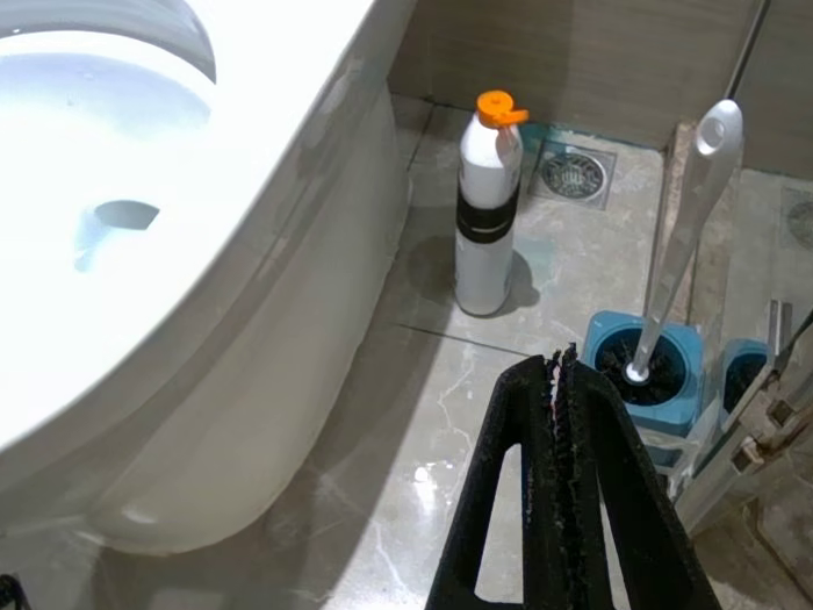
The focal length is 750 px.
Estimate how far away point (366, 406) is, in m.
0.797
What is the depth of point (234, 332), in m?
0.466
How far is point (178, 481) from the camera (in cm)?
61.7
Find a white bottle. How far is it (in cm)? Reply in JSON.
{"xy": [491, 149], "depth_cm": 65.7}
